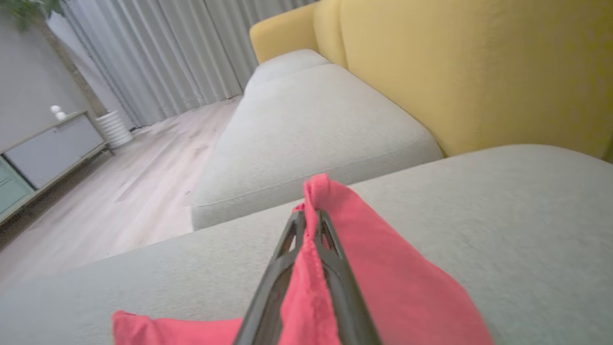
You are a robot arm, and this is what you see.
**Question:** Distance of the spot at pixel 436,62 from the lens? No need to be exact.
**Answer:** 50 cm

**Question:** Distance of the spot at pixel 432,49 from the lens? No need to be exact.
**Answer:** 50 cm

**Question:** Distance of the spot at pixel 115,146 from the lens? No need to be exact.
**Answer:** 280 cm

**Question:** Distance of the spot at pixel 83,9 from the lens? No need to be exact.
**Answer:** 290 cm

**Question:** Distance of the spot at pixel 458,321 from the lens? No need to be exact.
**Answer:** 15 cm

**Question:** Distance of the spot at pixel 462,106 from the lens? No need to be exact.
**Answer:** 46 cm

**Question:** Give me the depth of the spot at pixel 198,116. No need to be exact.
**Answer:** 302 cm

**Question:** Length of the straight line joining the spot at pixel 115,146 and the spot at pixel 83,9? No need to be exact.
**Answer:** 161 cm

